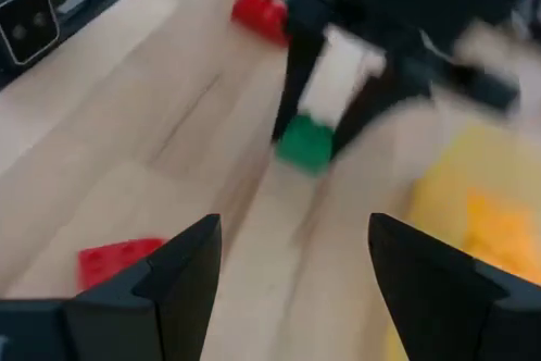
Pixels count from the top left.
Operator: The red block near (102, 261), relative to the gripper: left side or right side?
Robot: I'm going with left.
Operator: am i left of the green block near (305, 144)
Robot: Yes
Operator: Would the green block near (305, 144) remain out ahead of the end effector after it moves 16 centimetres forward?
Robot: No
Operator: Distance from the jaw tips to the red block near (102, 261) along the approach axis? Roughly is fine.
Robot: About 5 centimetres, forward only.
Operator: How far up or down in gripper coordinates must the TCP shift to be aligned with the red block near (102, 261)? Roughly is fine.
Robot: It's 5 centimetres down in the gripper's frame.
